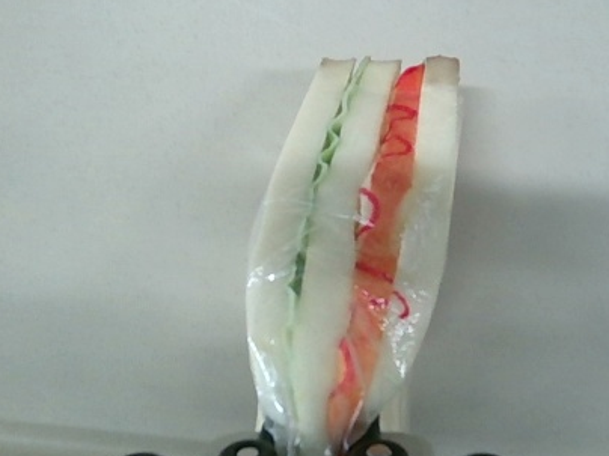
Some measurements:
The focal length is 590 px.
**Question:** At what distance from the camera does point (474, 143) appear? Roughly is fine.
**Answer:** approximately 9 in

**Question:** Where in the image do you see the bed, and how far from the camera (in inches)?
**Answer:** I can't tell, because I don't see any bed.

